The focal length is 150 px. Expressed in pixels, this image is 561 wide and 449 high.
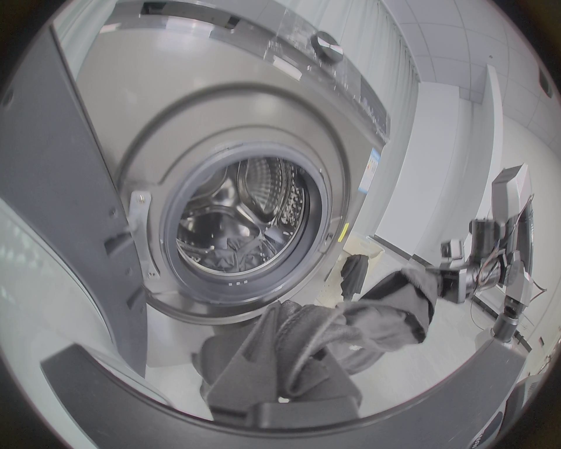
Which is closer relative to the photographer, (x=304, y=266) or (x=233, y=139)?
(x=233, y=139)

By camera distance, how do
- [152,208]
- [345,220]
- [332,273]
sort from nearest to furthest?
1. [152,208]
2. [345,220]
3. [332,273]

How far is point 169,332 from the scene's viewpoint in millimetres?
232

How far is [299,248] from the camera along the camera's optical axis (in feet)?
1.29

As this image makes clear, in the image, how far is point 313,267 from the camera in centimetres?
41.9

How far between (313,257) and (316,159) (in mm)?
247

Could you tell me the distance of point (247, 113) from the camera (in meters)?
0.16

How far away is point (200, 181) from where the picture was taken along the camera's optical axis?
168 millimetres

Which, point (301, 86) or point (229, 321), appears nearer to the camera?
point (301, 86)

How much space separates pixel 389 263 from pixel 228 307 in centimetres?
192.9

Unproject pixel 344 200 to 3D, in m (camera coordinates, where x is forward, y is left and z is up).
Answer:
(0.352, -0.153, 0.057)

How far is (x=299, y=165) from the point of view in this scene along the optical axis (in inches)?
9.22

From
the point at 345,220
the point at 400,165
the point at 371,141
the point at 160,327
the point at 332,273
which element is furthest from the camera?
the point at 400,165

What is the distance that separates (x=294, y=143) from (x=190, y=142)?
0.15 metres

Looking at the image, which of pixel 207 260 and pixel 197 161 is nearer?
pixel 197 161

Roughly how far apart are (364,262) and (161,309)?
0.70 metres

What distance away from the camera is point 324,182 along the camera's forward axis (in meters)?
0.29

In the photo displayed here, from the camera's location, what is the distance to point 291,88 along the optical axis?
0.16 m

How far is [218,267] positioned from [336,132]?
16.85 inches

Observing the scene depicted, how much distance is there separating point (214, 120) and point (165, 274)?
23.1 centimetres

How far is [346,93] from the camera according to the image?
0.648 ft

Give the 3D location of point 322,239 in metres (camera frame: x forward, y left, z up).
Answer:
(0.367, -0.102, -0.039)

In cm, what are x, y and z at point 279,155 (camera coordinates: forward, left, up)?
(20.7, 0.3, 9.9)
